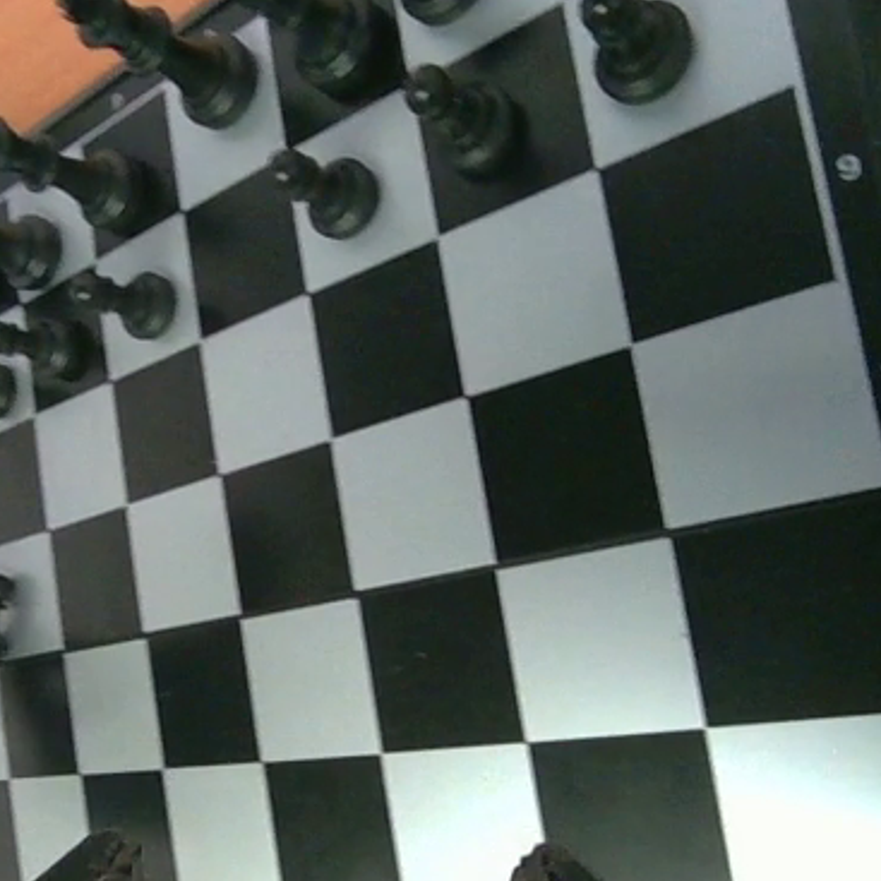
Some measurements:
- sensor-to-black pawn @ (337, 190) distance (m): 0.18
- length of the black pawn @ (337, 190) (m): 0.02
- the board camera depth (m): 0.16
